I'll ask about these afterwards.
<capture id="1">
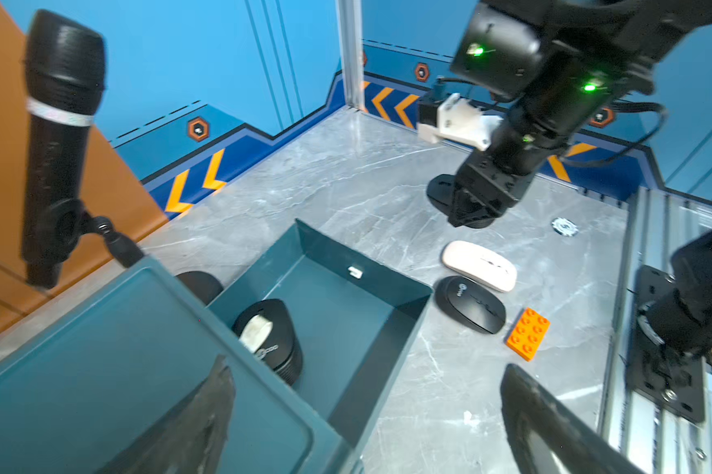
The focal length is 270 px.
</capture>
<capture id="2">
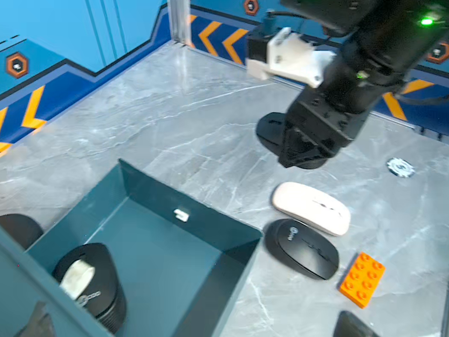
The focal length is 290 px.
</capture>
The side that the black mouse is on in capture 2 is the right.
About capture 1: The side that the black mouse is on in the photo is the right.
